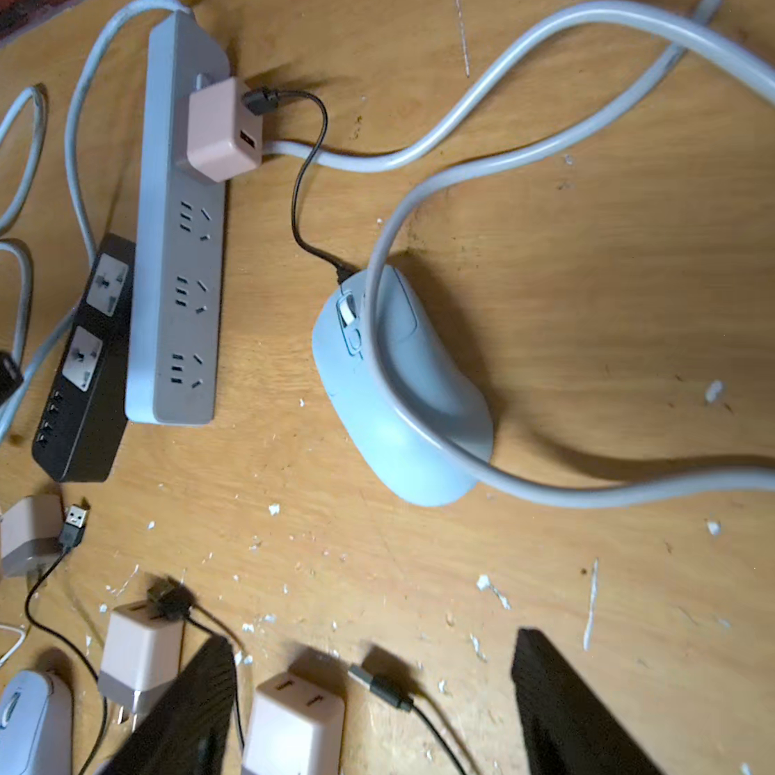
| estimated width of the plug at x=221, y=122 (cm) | 4.1 |
